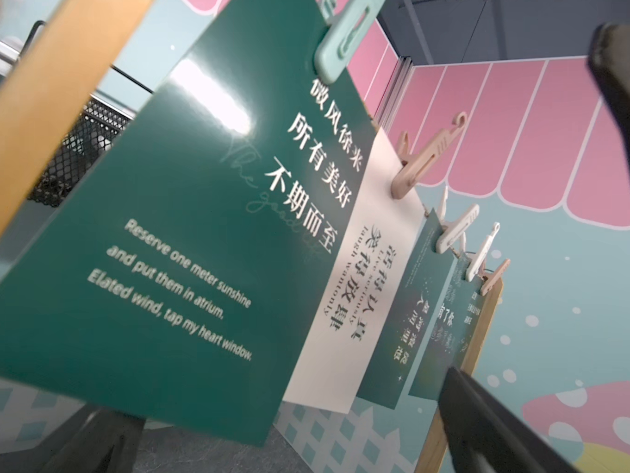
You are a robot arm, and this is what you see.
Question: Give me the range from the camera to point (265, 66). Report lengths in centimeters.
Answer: 10.2 centimeters

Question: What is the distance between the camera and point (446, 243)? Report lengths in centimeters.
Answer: 27.1 centimeters

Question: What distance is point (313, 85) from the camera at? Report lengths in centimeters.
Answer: 12.3 centimeters

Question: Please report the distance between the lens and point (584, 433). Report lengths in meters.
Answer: 0.514 meters

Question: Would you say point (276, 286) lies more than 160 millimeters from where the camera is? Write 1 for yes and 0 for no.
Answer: 0

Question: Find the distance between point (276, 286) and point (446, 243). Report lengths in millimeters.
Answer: 192 millimeters

